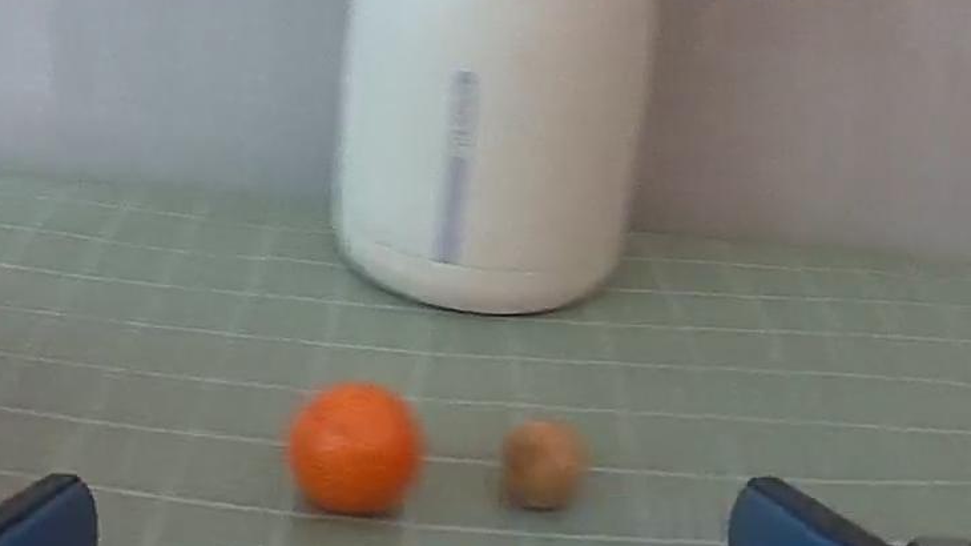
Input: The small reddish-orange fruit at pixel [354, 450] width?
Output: Approx. 3.8 cm.
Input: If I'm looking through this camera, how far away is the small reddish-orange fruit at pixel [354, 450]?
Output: Approx. 26.7 cm.
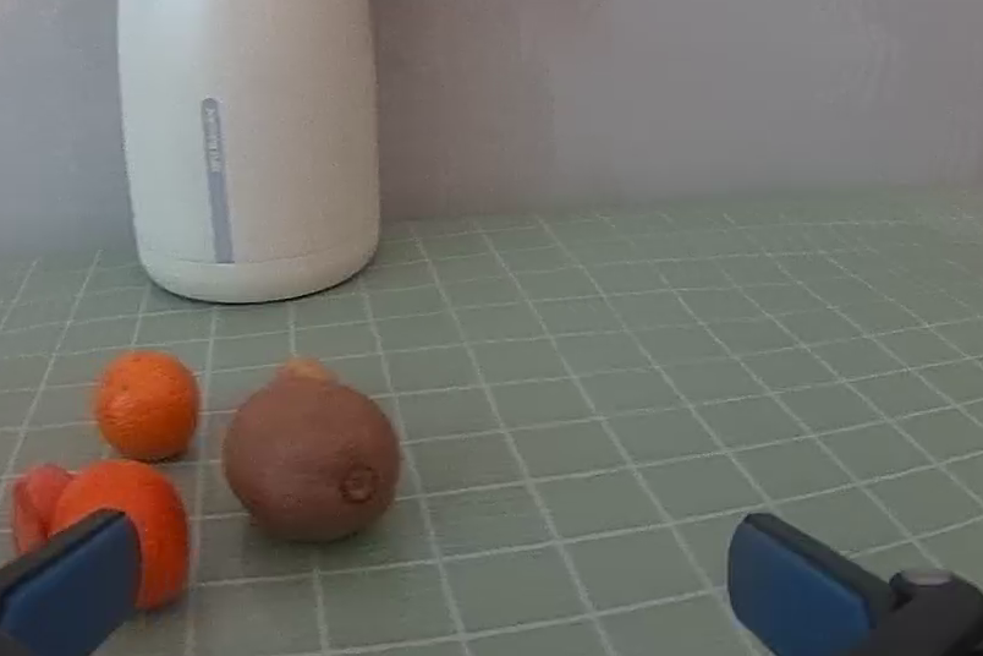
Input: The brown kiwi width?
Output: Approx. 4.7 cm.
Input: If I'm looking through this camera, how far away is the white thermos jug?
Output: Approx. 37.5 cm.
